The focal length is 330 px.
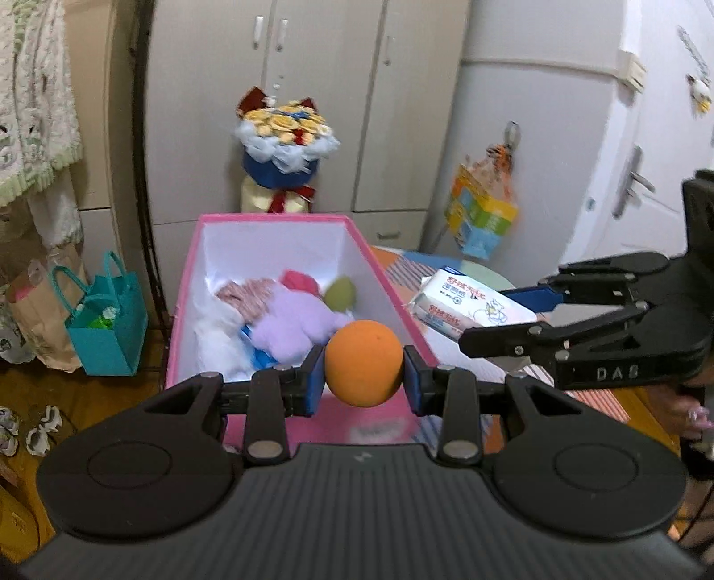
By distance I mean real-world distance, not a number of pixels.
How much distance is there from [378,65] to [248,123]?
20.42 inches

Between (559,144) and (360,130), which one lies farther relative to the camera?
(360,130)

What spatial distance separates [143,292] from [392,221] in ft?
3.37

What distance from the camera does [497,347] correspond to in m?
0.17

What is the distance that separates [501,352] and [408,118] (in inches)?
43.10

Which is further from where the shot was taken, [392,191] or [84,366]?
[392,191]

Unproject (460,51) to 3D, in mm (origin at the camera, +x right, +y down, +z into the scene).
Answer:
(371, -828, 992)

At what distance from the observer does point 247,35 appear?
72.3 cm

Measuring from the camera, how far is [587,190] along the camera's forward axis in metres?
0.67

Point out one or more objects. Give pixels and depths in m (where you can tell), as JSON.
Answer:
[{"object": "sponge", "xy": [363, 362], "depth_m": 0.134}, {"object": "box", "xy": [194, 268]}]

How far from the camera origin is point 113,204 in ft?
2.94

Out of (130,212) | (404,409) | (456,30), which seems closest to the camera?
(404,409)

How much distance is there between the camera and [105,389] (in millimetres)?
862

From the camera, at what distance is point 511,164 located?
905 millimetres

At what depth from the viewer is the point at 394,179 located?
3.920ft

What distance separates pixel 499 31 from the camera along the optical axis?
0.85m

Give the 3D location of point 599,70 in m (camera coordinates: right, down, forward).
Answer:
(0.596, -0.507, 0.544)

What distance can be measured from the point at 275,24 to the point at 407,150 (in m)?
0.64
